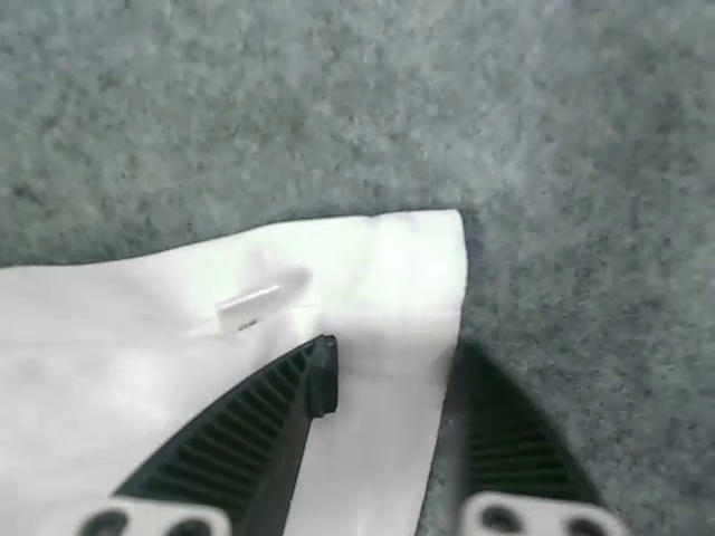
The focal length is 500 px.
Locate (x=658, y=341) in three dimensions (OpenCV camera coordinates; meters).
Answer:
(0.077, 0.019, 0.133)

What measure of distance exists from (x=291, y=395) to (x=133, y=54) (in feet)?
0.305

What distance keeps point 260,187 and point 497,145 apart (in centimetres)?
6.2

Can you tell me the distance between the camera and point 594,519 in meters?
0.075

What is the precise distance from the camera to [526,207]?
0.131 m

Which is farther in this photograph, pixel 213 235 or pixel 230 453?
pixel 213 235

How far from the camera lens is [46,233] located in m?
0.127

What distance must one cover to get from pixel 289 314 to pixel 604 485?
95 millimetres

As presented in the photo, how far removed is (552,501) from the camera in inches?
3.04

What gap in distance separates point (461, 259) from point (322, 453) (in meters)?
0.062

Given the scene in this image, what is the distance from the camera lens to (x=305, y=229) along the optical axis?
0.418ft

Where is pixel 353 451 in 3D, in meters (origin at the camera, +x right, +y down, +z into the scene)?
(-0.004, 0.048, 0.131)

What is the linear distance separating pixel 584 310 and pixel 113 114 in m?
0.130

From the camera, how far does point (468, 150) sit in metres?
0.130

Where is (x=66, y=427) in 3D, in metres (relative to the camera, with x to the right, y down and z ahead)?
(-0.072, 0.038, 0.120)

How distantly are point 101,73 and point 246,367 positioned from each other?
0.082 m

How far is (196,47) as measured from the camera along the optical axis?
0.415ft

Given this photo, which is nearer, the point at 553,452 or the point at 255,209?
the point at 553,452

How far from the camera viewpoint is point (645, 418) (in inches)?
5.29

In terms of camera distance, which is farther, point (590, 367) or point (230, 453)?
point (590, 367)

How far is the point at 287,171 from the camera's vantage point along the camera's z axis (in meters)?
0.128
